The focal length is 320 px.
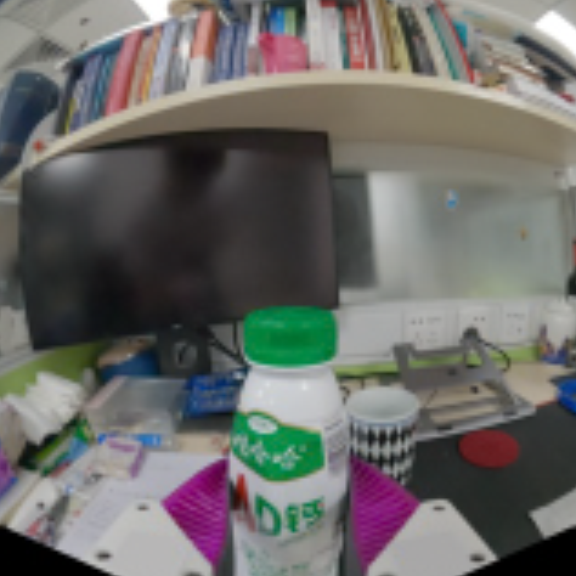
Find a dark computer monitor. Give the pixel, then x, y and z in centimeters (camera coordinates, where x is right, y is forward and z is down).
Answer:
(180, 235), at (-16.8, 48.0, -8.7)

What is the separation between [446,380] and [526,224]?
455 millimetres

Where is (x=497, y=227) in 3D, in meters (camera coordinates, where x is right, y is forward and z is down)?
(0.461, 0.586, -0.150)

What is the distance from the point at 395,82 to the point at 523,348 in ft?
1.993

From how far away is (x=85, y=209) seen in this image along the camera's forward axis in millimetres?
430

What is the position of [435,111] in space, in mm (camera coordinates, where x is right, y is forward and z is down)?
(226, 400, -286)

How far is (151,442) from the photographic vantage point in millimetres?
377

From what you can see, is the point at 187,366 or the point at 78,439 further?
the point at 187,366

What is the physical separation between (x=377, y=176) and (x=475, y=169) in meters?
0.230

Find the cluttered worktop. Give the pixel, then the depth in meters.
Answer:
(501, 472), 0.254 meters

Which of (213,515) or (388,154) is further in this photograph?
(388,154)

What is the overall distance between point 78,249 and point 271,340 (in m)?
0.479

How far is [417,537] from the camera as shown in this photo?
0.212ft

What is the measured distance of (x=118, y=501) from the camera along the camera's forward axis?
259 millimetres

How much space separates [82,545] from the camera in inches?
6.95

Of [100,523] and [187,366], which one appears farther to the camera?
[187,366]

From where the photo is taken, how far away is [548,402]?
0.364 m

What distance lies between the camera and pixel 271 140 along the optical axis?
0.499 meters

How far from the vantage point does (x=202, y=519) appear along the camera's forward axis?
80 millimetres
